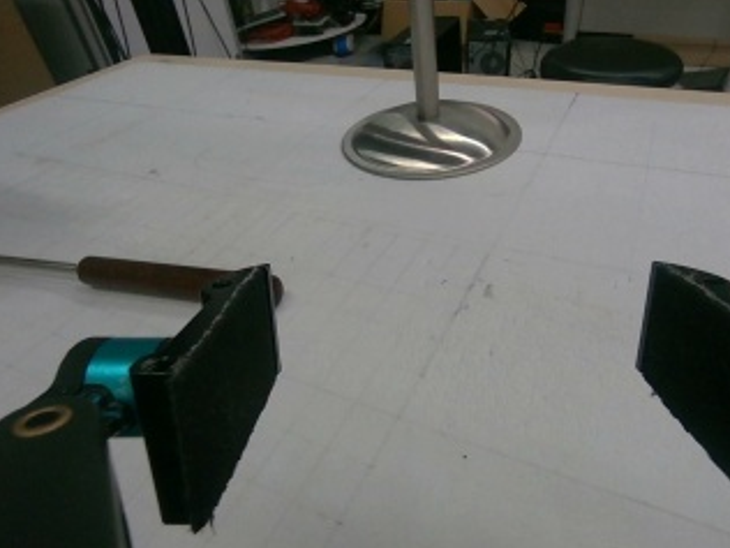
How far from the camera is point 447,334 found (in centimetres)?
24.1

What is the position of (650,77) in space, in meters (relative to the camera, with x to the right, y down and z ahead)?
(0.608, -0.419, 1.018)

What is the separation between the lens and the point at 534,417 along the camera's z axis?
198 mm

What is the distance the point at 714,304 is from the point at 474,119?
358 mm

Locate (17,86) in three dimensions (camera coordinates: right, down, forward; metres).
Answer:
(-1.188, -0.643, 1.817)

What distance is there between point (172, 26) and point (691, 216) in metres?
1.531

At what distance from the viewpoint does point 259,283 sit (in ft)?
0.297

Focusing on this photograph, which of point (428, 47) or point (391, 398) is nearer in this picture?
point (391, 398)

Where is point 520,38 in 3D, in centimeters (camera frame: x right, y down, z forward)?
(88.3, -133.3, 276.3)

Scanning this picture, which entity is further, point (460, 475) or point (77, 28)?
point (77, 28)

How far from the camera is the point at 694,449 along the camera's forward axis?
0.177 metres

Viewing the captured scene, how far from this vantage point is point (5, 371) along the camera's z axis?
264 millimetres

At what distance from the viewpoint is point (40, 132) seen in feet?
1.768

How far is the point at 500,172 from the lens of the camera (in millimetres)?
356

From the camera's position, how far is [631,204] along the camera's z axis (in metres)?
0.302

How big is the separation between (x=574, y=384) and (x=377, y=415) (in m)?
0.084

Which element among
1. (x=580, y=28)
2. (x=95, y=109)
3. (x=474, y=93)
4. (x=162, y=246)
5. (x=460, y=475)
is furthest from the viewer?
(x=580, y=28)

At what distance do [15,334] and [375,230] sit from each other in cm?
20.7

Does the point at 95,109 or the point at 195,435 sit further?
the point at 95,109

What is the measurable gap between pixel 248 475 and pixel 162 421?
0.492 ft

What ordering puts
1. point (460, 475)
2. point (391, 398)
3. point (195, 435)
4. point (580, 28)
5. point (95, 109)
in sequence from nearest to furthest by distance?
point (195, 435), point (460, 475), point (391, 398), point (95, 109), point (580, 28)

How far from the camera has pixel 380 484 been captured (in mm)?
187

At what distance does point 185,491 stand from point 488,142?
361 mm
